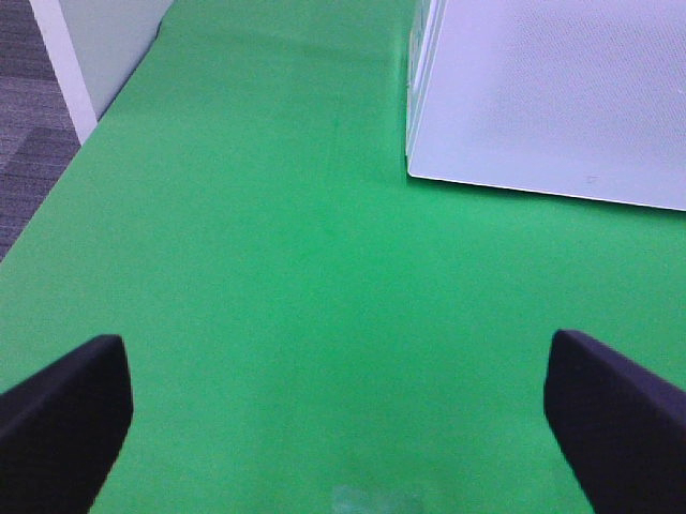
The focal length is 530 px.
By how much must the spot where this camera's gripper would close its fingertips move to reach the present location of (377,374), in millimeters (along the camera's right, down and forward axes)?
(28, 75, 280)

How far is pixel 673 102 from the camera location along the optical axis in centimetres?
42.9

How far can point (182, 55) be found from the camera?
2.225 ft

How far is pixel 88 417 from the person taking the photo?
10.1 cm

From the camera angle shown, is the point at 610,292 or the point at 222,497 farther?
the point at 610,292

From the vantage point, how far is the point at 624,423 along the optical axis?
0.09m

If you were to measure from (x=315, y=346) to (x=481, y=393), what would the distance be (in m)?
0.13

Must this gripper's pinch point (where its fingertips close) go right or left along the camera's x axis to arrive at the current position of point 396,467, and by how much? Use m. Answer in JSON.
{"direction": "right", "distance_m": 0.037}

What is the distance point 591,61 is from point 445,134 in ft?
0.41

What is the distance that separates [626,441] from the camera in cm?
9.3

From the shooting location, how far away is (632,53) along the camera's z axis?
40.4cm

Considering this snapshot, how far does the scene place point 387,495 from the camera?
346 mm

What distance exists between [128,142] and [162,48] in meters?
0.19

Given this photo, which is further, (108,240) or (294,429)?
(108,240)

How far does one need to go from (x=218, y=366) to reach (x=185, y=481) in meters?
0.08

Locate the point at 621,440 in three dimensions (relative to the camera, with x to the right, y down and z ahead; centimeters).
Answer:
(5.0, 3.7, 9.5)

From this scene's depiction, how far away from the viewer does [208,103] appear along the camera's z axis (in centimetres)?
61.5

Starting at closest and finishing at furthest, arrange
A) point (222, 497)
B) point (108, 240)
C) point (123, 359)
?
point (123, 359) < point (222, 497) < point (108, 240)

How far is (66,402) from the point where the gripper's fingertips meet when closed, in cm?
5.5

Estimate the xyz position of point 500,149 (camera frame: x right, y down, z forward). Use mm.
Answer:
(144, -76, 482)

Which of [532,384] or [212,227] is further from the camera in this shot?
[212,227]

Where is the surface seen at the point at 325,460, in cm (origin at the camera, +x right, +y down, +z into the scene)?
(-1.1, 15.3, 35.8)

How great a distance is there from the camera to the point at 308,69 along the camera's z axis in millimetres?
667

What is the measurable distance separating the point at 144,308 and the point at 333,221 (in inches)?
7.22

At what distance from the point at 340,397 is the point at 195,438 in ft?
0.34

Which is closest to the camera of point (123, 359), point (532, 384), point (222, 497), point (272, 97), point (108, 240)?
point (123, 359)

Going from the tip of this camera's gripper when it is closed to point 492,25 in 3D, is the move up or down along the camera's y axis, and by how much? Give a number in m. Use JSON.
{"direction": "up", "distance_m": 0.188}
